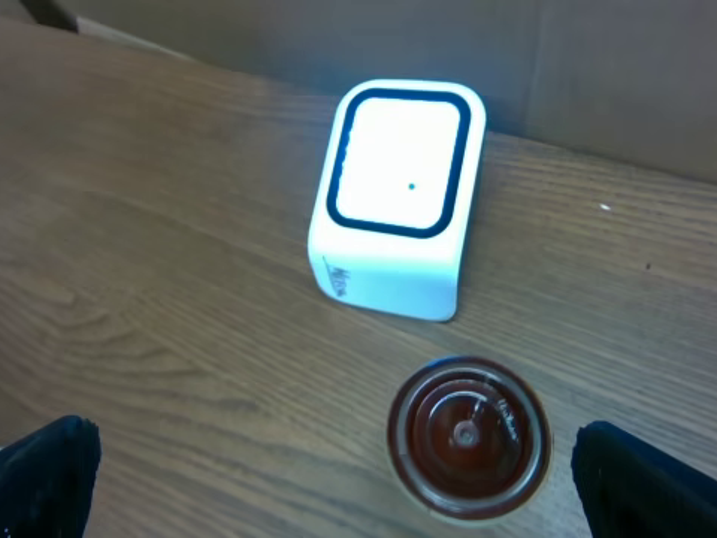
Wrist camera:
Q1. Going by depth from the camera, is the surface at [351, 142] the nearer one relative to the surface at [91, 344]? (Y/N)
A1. Y

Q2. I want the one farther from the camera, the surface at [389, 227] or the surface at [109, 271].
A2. surface at [109, 271]

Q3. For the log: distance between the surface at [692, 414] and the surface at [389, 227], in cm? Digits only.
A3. 18.5

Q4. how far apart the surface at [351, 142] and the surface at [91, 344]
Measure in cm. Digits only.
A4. 24.2

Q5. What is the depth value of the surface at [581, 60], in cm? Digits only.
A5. 29.1

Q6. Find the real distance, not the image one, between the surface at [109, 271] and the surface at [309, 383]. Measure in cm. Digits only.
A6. 19.8

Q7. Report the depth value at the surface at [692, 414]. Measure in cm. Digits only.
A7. 25.4

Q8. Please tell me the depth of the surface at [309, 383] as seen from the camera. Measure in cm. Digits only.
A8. 30.3

